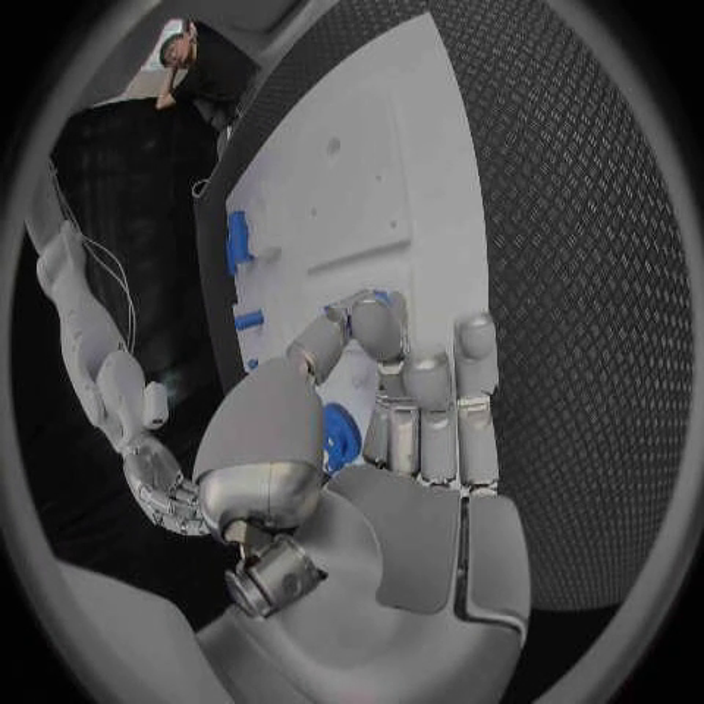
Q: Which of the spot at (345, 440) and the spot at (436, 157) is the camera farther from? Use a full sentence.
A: Depth comparison of the spot at (345, 440) and the spot at (436, 157): the farther is the spot at (345, 440).
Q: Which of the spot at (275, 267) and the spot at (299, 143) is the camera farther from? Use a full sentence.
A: Depth comparison of the spot at (275, 267) and the spot at (299, 143): the farther is the spot at (275, 267).
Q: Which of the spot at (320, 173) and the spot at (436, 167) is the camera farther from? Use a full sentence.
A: Depth comparison of the spot at (320, 173) and the spot at (436, 167): the farther is the spot at (320, 173).
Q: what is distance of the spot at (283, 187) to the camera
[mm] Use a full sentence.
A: The spot at (283, 187) has a depth from the camera of 187 mm.
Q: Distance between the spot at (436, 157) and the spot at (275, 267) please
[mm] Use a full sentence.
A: distance from the spot at (436, 157) to the spot at (275, 267) is roughly 200 mm
